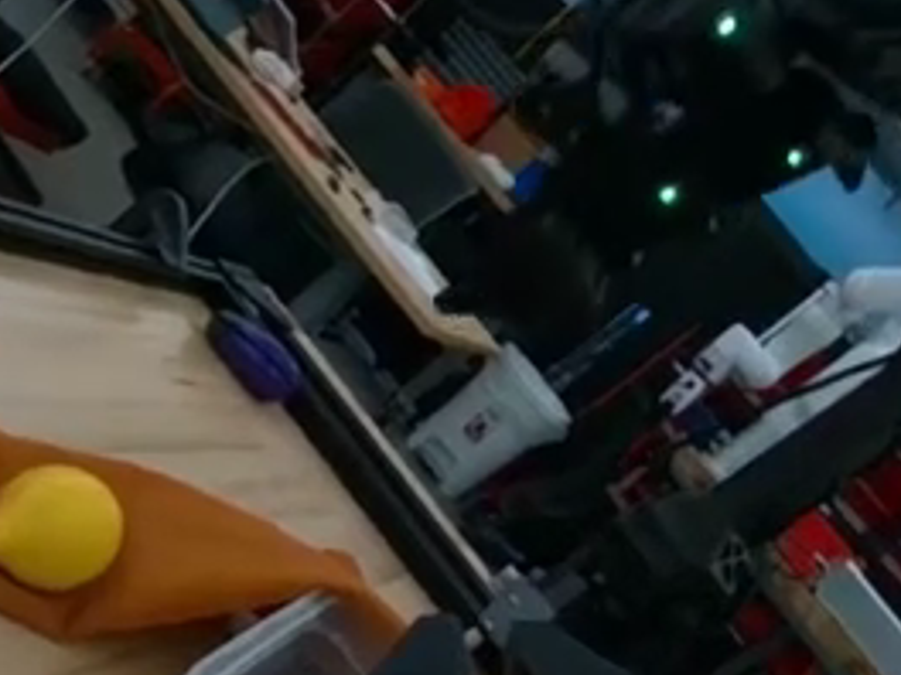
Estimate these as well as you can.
With columns numbered from the right edge, is the column shift that would bring the yellow fruit at (49, 530) to the centre positive or negative?
negative
In a left-right mirrored copy of this photo, which side shows the yellow fruit at (49, 530), right or left?
right
